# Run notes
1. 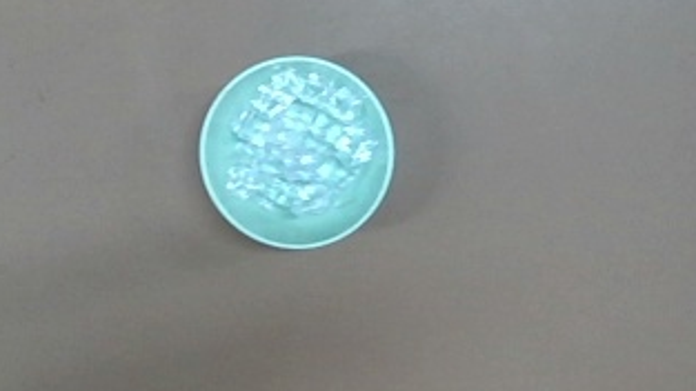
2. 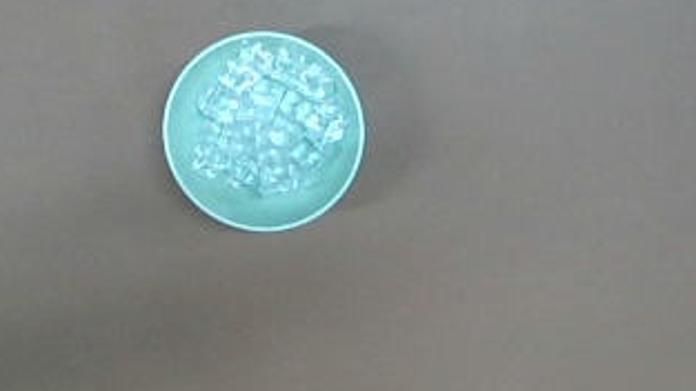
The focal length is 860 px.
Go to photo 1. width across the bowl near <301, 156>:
137 mm
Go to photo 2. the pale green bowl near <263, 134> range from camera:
600 mm
